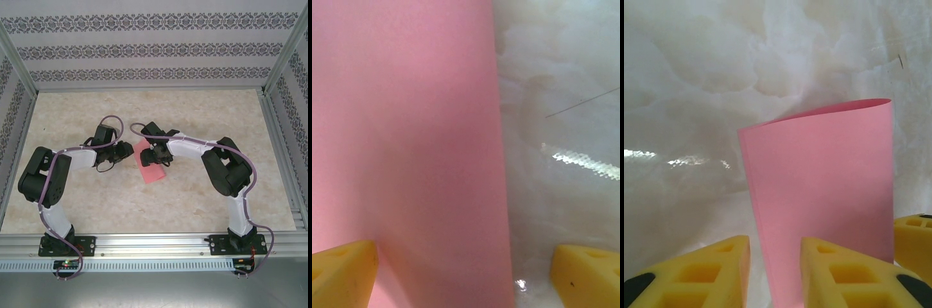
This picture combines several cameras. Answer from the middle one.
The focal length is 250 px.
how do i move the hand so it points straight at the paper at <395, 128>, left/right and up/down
left by 2.4 cm, up by 4.4 cm
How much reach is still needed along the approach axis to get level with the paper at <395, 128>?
~1.1 cm
